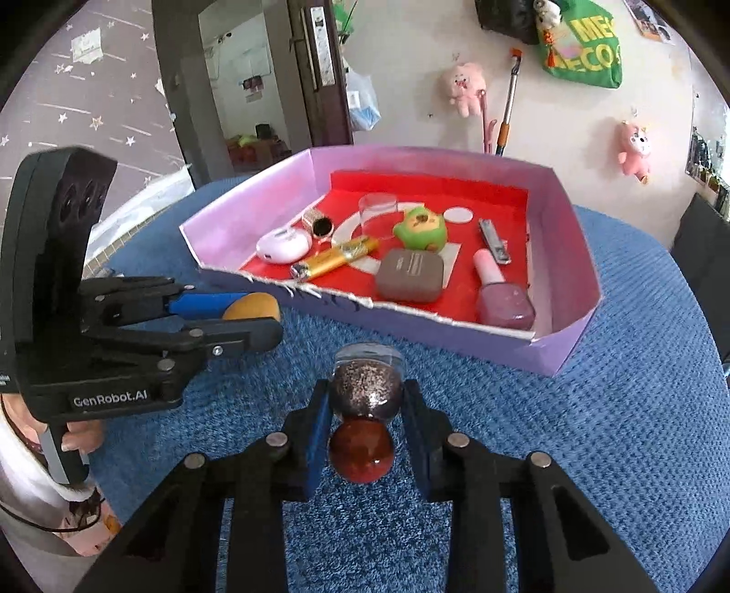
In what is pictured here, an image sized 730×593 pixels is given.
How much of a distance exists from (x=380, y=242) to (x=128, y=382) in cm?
23.4

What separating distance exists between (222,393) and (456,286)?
0.186 meters

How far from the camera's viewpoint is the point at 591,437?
111 millimetres

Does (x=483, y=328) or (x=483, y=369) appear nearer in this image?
(x=483, y=328)

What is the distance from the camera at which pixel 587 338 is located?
156 mm

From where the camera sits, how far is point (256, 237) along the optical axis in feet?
0.982

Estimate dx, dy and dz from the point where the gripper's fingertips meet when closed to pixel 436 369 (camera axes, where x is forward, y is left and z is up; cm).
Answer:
(3.2, -4.1, 0.5)

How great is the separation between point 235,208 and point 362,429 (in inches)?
10.48

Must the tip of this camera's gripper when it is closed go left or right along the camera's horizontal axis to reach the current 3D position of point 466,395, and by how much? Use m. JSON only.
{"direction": "right", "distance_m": 0.056}

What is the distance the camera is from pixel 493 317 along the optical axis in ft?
0.524

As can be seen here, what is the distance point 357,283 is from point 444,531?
18.2 centimetres

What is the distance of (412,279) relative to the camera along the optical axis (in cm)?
19.2

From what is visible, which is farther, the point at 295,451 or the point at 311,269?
the point at 311,269

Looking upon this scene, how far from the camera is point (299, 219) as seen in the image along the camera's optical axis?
12.56 inches

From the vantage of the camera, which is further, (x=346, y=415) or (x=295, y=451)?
(x=346, y=415)

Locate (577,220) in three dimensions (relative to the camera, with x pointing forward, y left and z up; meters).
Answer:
(0.140, -0.142, 0.065)

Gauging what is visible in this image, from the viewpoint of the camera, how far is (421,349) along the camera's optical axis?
6.78 inches

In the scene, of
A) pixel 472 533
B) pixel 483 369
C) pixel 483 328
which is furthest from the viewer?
pixel 483 369

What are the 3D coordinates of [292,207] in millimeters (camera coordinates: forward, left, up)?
(340, 96, 144)

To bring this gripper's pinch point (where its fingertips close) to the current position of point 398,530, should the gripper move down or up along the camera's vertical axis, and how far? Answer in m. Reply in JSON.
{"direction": "down", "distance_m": 0.063}

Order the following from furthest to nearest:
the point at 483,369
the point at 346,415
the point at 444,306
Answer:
the point at 444,306, the point at 483,369, the point at 346,415

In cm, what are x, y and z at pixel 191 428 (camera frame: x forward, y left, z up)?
(14.8, 11.5, -7.3)

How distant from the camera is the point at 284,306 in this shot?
0.214 meters

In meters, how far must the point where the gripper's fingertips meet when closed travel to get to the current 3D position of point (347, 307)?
0.057

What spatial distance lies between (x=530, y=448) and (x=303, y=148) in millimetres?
1618

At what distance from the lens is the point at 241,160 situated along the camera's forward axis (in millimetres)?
3724

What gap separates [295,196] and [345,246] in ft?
0.524
